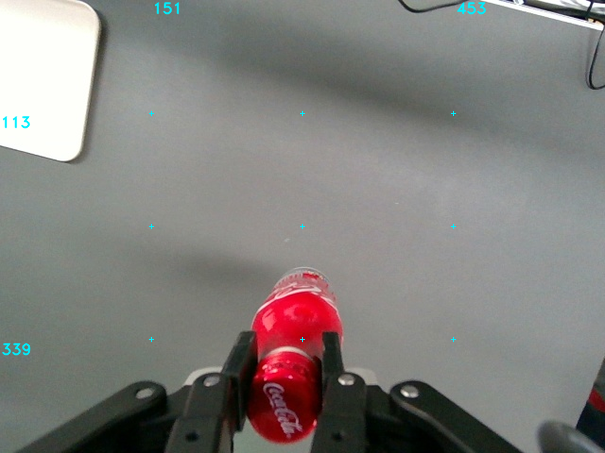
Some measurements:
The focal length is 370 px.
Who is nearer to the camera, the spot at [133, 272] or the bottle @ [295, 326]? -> The bottle @ [295, 326]
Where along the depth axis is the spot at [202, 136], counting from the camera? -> 61.4 centimetres
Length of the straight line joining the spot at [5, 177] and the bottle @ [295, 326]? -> 73.6 centimetres
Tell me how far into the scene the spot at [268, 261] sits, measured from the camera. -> 63.2 centimetres
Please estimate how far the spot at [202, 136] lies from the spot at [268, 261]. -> 24.1 centimetres
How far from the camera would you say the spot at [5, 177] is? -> 64.6 centimetres
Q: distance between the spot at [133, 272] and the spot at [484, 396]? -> 66.2 centimetres
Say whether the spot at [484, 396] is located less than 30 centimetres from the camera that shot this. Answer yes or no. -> No
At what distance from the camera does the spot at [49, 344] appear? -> 67.8 centimetres
